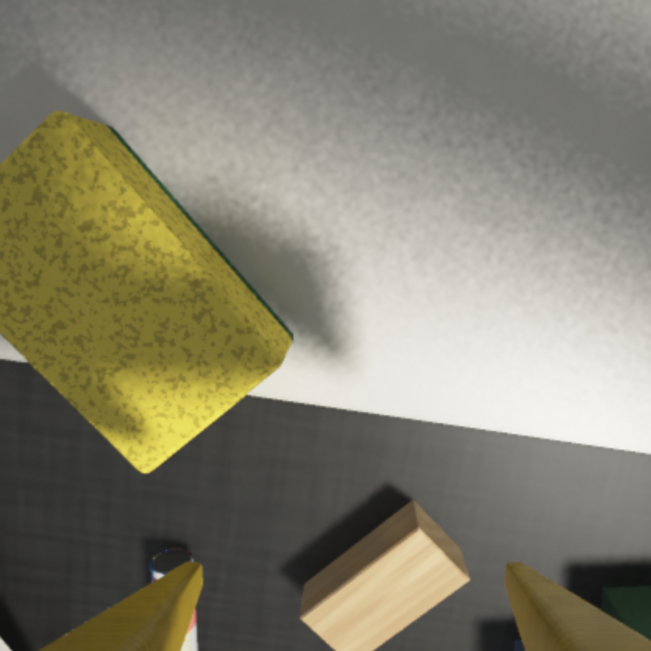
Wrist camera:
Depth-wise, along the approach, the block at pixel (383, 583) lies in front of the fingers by 2.6 in.
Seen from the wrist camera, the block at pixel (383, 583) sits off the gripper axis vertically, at 2.1 in down.
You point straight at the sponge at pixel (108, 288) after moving 3.3 in to the left and 3.0 in up.
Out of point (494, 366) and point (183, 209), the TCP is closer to point (494, 366).
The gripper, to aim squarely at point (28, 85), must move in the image up.
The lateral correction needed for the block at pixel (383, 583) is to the right.
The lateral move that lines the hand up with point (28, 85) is 4.8 in to the left.
